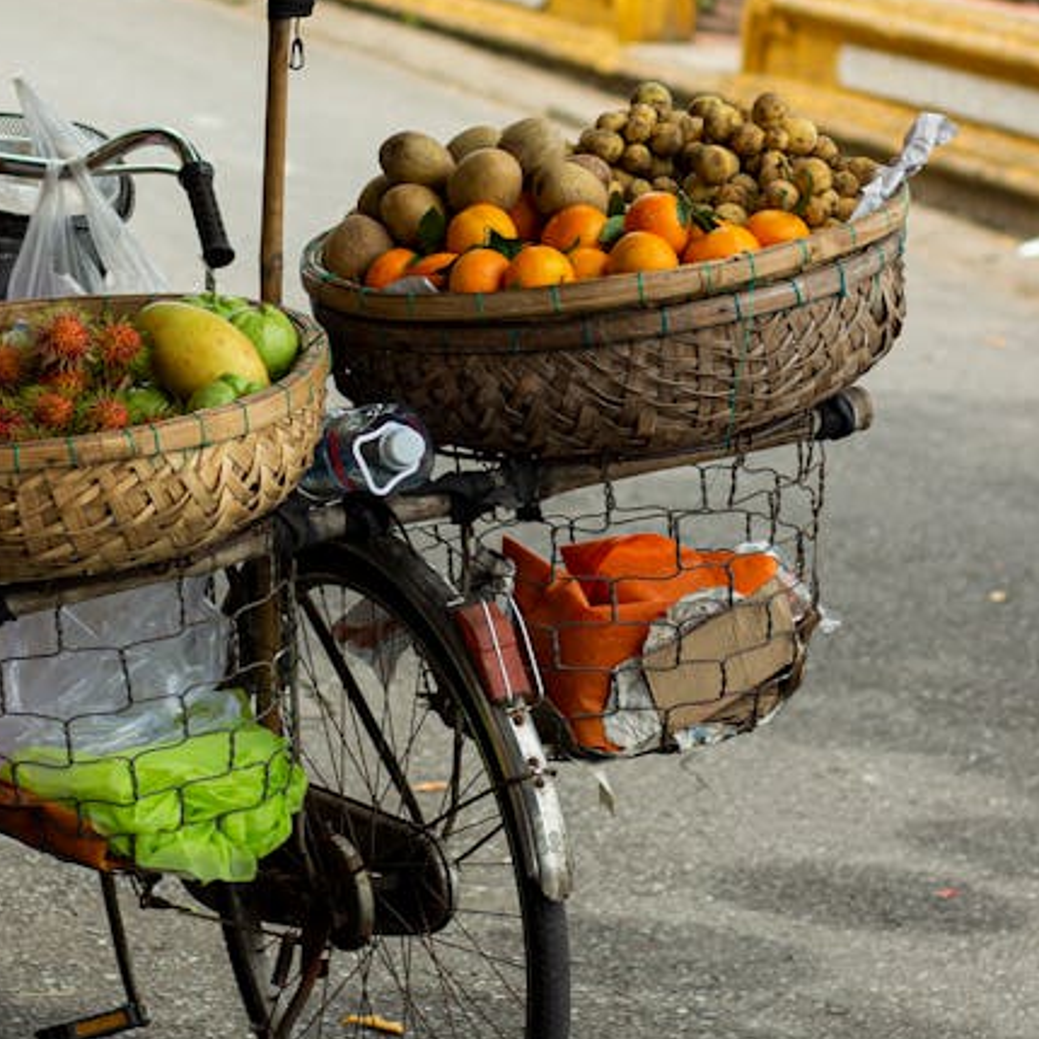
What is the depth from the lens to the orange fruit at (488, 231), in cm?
410.7
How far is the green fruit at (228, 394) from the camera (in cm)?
373.2
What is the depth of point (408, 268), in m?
4.078
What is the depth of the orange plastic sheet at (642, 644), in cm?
401.6
